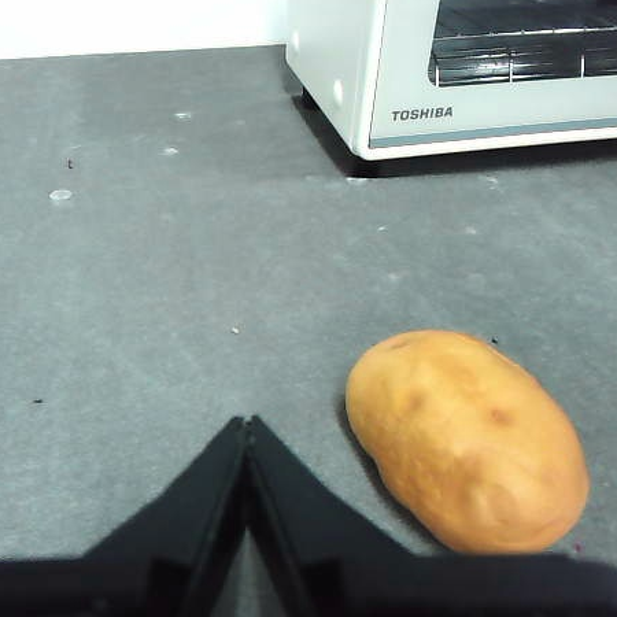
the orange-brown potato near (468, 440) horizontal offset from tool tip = 0.068 metres right
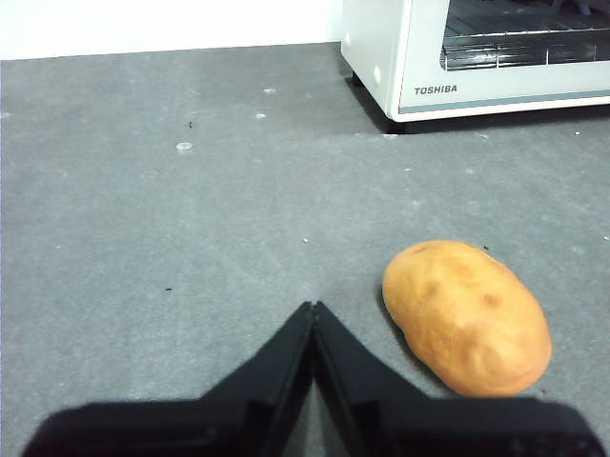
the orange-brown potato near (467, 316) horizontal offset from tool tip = 0.069 metres right
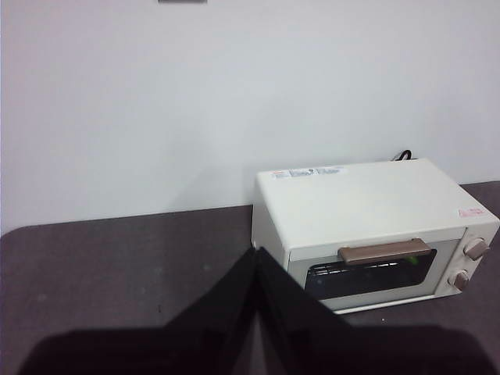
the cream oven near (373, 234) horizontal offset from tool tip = 0.174 metres right
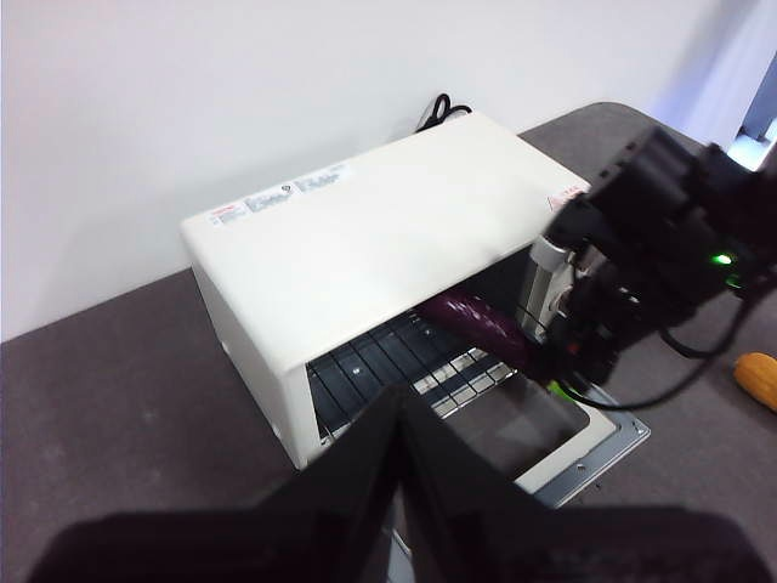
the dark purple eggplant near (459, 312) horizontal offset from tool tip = 0.053 metres right
